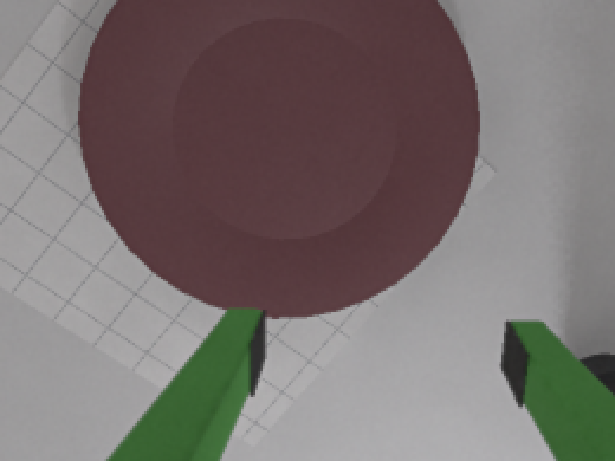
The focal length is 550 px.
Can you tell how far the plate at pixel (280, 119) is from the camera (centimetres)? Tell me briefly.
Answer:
In camera coordinates, the plate at pixel (280, 119) has a depth of 38 cm.
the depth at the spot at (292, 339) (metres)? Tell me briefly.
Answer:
From the viewpoint of this photo, the spot at (292, 339) is 0.44 m away.
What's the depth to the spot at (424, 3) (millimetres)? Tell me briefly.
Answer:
The distance from the camera to the spot at (424, 3) is 346 mm.
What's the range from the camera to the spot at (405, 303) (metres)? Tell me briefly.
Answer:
The estimated depth of the spot at (405, 303) from the camera is 0.43 m.
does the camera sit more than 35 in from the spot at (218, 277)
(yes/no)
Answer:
No
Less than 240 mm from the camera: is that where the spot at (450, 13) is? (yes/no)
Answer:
No
